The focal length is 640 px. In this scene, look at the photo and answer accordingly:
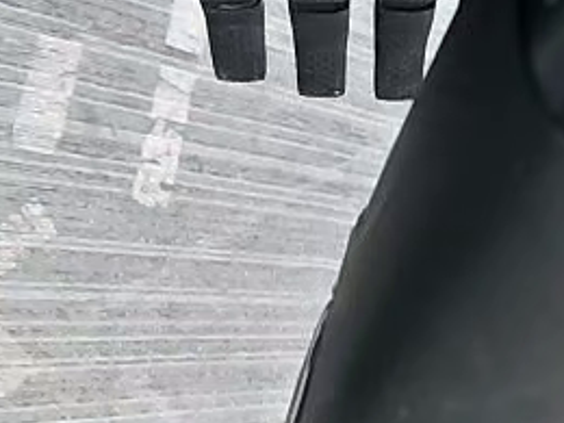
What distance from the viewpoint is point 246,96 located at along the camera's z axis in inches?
28.89

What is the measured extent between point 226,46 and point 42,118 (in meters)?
0.515

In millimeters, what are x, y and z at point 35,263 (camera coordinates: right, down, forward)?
(-225, 45, 645)

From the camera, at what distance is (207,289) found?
2.428 feet

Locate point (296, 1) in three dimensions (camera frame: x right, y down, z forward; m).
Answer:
(0.003, -0.045, 0.134)

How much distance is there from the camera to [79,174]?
65.2 centimetres

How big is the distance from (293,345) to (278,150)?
0.237m

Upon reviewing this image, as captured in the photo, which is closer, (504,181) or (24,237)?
(504,181)

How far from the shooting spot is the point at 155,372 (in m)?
0.719

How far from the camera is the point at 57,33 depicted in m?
0.622

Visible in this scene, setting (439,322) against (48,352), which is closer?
(439,322)

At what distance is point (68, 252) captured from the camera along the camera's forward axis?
2.160 ft

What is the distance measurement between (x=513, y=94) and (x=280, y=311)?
29.93 inches

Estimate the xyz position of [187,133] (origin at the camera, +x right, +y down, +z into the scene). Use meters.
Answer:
(-0.099, -0.085, 0.704)

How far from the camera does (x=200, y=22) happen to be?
0.693 metres

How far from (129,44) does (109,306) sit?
0.263 metres

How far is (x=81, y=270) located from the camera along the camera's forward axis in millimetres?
667

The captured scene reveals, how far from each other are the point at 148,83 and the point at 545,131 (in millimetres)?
665

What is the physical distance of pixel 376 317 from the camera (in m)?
0.056

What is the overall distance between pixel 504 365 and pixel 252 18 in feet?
0.364
